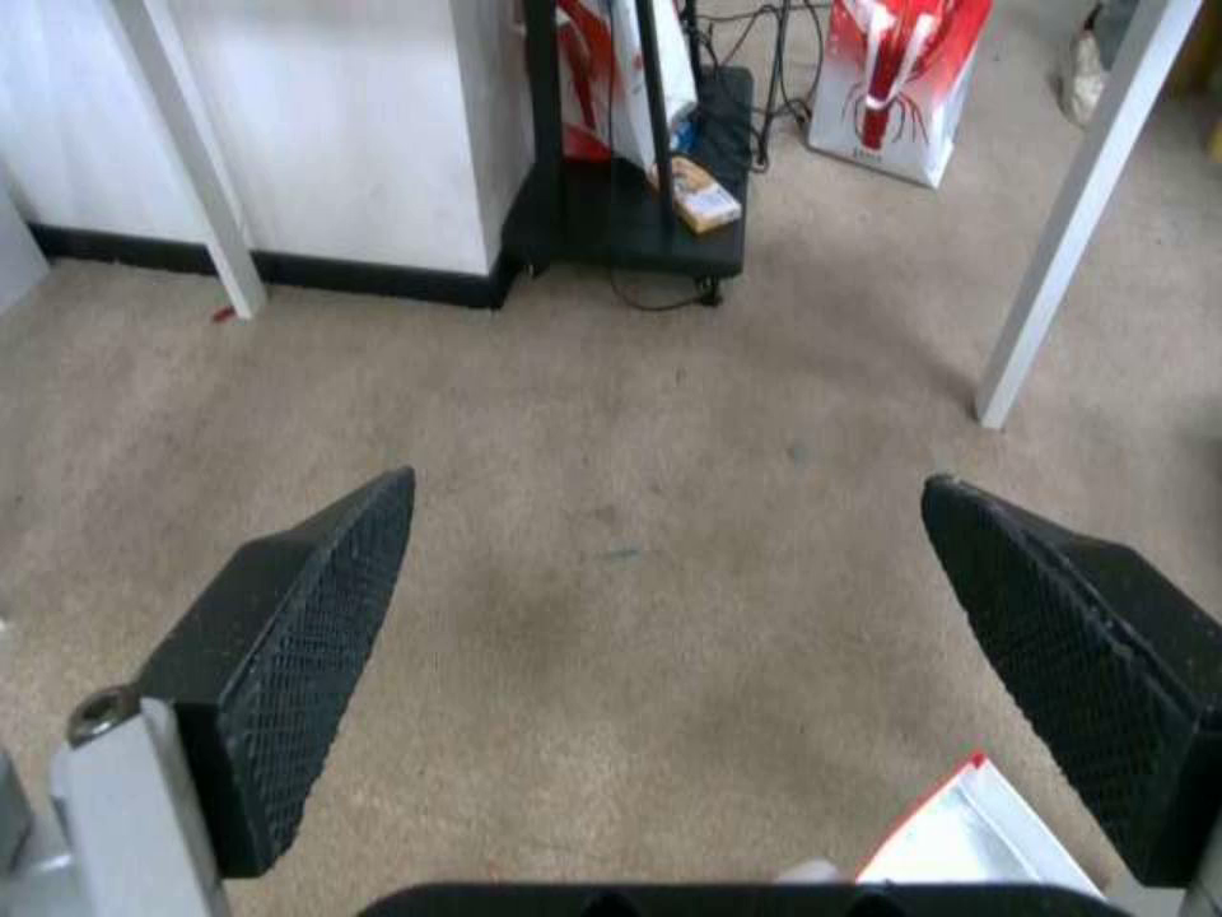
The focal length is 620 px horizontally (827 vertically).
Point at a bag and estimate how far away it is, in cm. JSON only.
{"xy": [901, 55], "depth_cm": 118.2}
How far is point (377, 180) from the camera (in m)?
0.968
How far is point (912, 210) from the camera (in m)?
1.232
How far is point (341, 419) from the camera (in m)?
0.910
